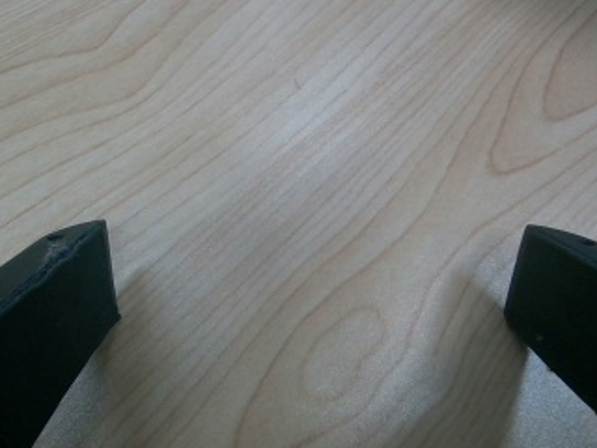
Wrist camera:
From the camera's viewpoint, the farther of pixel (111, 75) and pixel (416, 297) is pixel (111, 75).
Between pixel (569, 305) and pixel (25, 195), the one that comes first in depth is pixel (569, 305).
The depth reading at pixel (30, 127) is 113 millimeters.
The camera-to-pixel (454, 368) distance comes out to 93 millimeters.
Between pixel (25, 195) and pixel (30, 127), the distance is 23 millimeters.
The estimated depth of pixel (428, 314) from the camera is 97 millimeters.
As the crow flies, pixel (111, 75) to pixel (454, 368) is 126 millimeters.
